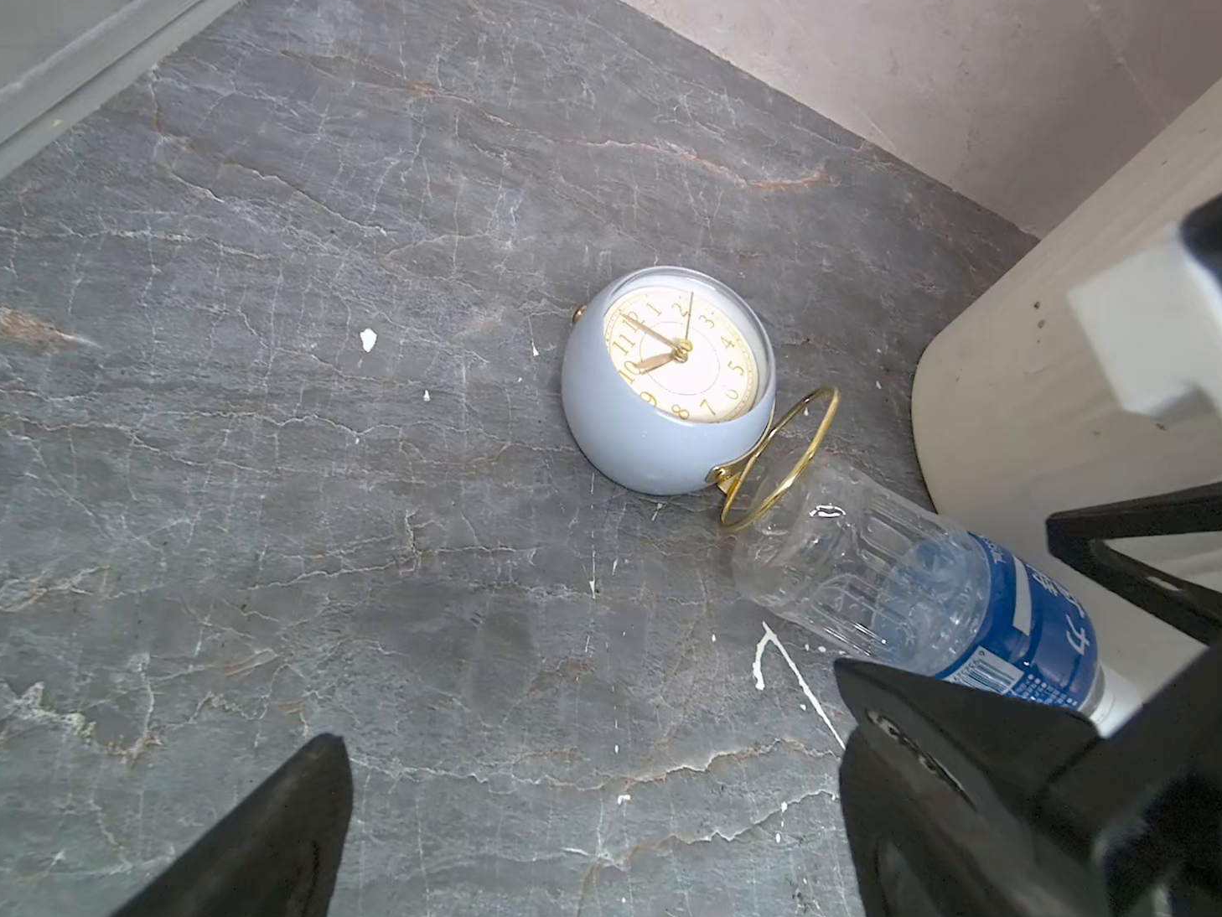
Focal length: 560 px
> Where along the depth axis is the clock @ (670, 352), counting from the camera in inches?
approximately 8.7 inches
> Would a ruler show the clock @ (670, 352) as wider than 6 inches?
nope
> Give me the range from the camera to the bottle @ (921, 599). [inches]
approximately 7.9 inches
